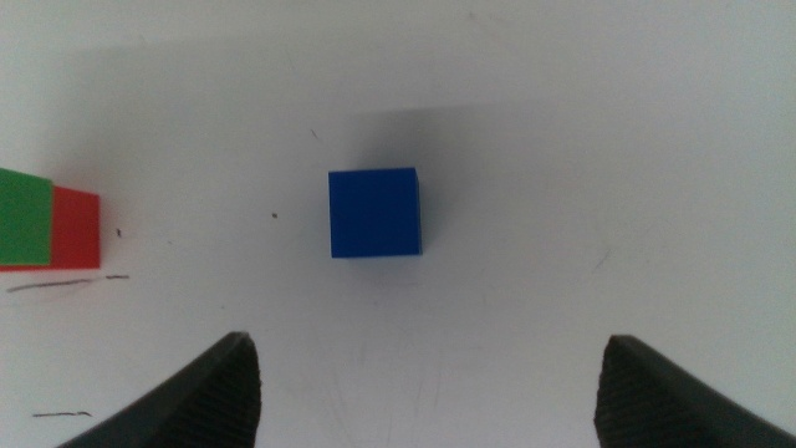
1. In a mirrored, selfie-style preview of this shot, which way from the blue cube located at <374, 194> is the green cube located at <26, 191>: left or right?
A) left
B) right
B
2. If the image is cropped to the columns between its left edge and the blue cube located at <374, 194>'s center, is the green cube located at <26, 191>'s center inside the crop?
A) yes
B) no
A
